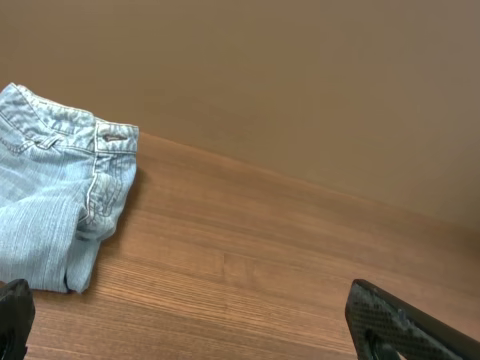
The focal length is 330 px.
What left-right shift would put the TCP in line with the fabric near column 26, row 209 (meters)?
With respect to the gripper tips, the lateral displacement of the fabric near column 26, row 209 is 0.138 meters left.

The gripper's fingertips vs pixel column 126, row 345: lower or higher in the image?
In the image, the gripper's fingertips appear higher than pixel column 126, row 345.

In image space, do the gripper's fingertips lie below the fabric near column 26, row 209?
Yes.

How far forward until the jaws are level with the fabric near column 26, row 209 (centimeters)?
Looking down the gripper's axis, the fingertips are behind the fabric near column 26, row 209 by 16.0 centimeters.

